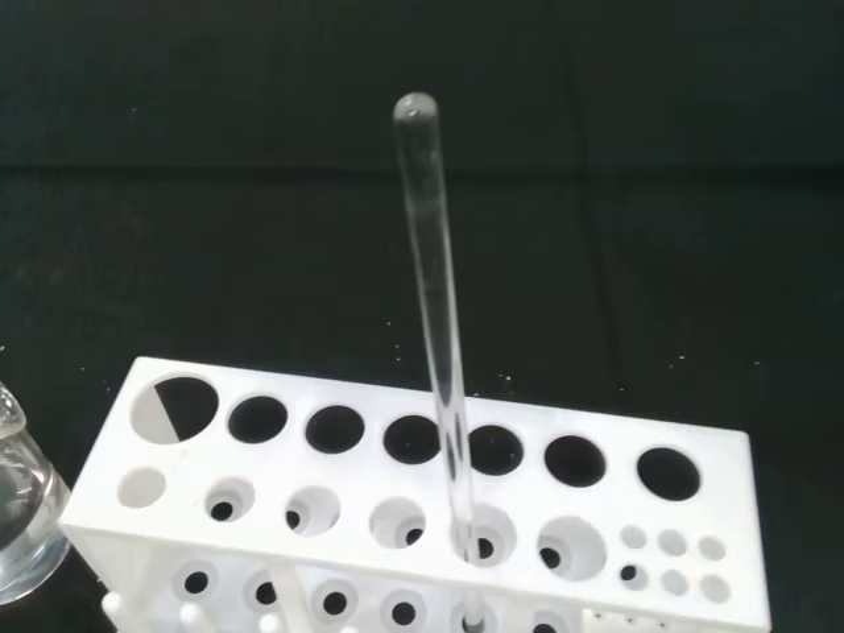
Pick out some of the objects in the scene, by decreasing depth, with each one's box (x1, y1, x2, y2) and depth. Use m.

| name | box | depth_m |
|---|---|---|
| clear glass beaker | [0, 382, 70, 605] | 0.325 |
| white test tube rack | [61, 357, 770, 633] | 0.271 |
| glass stirring rod | [393, 94, 484, 633] | 0.143 |

